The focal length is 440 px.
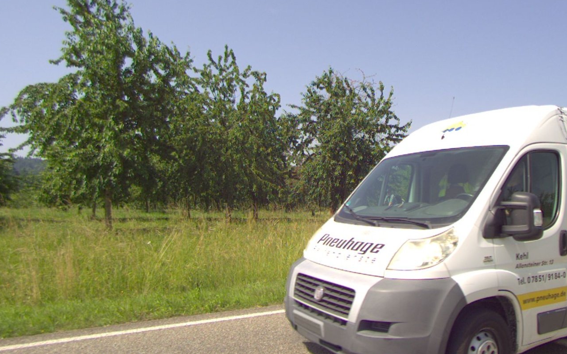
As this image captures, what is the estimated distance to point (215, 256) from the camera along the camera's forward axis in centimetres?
915

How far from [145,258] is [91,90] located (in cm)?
728

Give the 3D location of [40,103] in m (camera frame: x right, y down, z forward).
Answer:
(-8.17, -2.38, 15.61)

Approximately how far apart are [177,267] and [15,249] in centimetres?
275

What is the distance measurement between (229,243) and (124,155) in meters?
5.03

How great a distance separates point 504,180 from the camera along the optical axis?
5.87 meters

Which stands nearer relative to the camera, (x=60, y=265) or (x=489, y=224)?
(x=489, y=224)

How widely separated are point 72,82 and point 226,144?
589 cm

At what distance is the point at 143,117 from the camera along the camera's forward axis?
15024 millimetres

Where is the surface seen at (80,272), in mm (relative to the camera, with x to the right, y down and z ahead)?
(-3390, 1555, 7579)

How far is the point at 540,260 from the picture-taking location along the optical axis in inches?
145

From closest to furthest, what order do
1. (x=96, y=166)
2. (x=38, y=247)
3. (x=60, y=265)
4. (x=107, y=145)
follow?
(x=60, y=265), (x=38, y=247), (x=107, y=145), (x=96, y=166)

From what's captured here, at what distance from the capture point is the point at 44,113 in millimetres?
15376

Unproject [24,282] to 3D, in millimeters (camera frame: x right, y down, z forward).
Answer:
(-4039, 1600, 7125)

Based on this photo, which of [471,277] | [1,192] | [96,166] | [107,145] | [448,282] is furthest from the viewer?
[1,192]

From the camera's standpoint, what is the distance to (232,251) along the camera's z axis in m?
8.95

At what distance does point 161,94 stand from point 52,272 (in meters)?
9.43

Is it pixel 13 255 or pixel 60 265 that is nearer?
pixel 60 265

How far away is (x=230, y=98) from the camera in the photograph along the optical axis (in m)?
20.4

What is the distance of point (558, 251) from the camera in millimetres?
3764

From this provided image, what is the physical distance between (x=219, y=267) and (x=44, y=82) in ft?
39.1

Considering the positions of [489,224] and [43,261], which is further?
[43,261]

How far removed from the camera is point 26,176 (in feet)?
90.1
